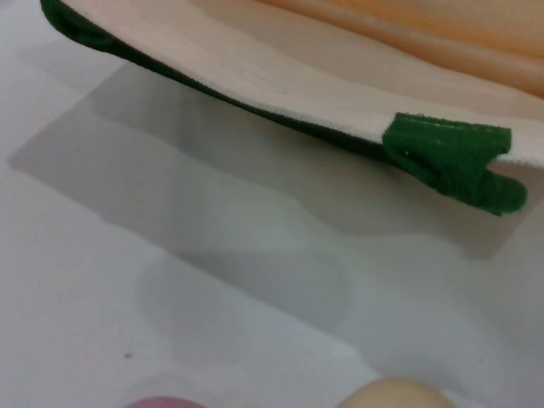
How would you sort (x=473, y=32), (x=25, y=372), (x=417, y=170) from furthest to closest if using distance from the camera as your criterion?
1. (x=473, y=32)
2. (x=25, y=372)
3. (x=417, y=170)

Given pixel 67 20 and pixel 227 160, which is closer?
pixel 67 20

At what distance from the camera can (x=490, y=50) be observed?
0.983 ft

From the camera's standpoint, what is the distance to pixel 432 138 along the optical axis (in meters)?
0.16

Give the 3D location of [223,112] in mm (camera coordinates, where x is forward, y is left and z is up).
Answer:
(328, 35, 59)

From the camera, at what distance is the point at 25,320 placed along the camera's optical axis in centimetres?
23.1

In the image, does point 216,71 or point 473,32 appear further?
point 473,32

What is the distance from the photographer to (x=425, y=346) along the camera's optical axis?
0.763 feet

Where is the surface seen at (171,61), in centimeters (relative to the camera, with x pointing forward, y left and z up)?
(18.7, 3.8, 5.2)

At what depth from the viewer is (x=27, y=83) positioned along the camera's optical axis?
33.5 centimetres

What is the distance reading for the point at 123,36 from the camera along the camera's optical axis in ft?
0.61

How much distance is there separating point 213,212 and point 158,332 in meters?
0.07

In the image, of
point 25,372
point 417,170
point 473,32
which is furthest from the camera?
point 473,32

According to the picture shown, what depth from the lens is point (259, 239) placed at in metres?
0.27

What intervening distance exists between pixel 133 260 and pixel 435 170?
0.521ft

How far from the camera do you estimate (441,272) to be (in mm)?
259

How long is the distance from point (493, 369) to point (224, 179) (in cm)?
16.4

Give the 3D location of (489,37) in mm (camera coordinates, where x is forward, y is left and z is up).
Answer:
(298, -121, 96)

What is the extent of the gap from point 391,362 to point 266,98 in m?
0.13

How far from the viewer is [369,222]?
277 millimetres

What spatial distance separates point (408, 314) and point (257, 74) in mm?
131

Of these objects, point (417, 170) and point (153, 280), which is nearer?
point (417, 170)

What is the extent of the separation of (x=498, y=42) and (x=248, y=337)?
217 millimetres
